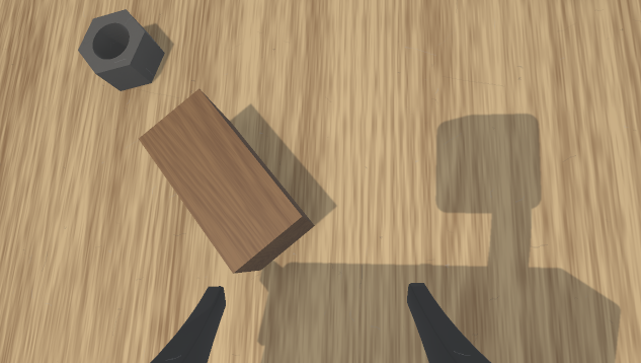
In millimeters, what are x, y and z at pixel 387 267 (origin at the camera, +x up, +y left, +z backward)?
(-38, -29, -136)

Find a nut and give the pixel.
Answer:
(112, 43)

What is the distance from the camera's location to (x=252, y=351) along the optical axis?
0.438ft

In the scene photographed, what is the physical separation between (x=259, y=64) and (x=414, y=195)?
10.2 cm

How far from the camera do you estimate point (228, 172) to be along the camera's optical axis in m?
0.12

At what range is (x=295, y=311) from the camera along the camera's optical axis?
136mm

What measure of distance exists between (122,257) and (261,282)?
0.07 metres

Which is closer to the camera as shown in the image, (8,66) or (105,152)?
(105,152)

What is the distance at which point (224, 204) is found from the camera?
116mm

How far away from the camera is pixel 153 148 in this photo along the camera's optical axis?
4.94 inches

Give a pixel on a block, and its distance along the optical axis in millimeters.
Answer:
[225,185], 118 millimeters

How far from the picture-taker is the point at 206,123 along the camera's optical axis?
0.12m

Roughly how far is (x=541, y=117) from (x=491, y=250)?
0.208ft

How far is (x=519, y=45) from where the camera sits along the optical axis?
0.15m

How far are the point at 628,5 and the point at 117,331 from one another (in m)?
0.28

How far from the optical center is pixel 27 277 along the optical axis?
15.4 centimetres

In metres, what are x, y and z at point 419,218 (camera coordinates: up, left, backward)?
(-0.017, -0.043, -0.139)
